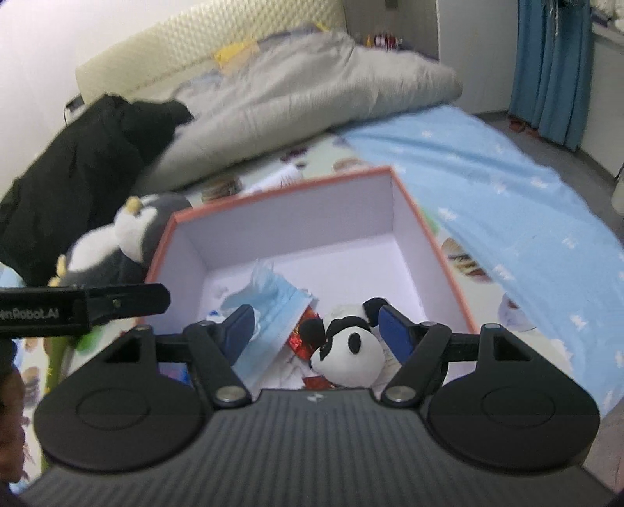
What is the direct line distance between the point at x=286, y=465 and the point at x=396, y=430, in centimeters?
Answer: 2.1 cm
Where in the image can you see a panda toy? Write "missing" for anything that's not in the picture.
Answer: x=351, y=347
